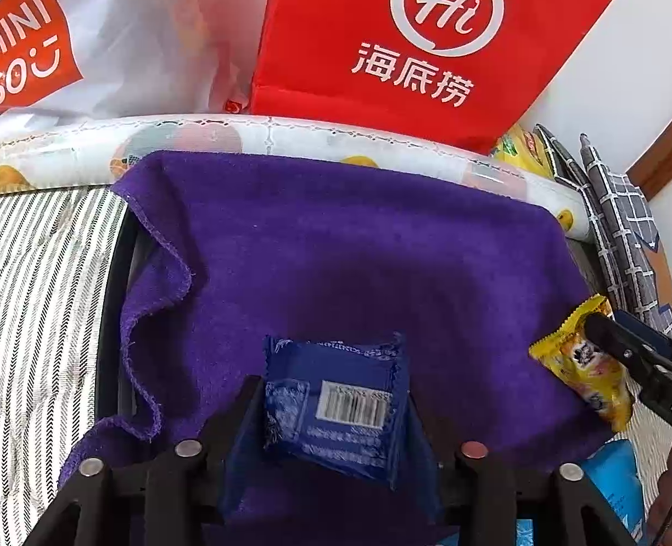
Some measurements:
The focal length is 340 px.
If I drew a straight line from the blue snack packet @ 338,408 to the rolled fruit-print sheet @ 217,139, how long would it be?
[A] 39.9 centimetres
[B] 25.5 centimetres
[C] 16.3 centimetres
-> [C]
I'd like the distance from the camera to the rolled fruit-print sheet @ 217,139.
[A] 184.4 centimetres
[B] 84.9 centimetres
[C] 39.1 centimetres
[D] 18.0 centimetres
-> [D]
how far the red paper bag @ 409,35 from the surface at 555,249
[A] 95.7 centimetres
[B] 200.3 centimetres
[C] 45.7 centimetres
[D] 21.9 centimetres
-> [D]
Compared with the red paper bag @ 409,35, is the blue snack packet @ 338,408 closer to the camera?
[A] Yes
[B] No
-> [A]
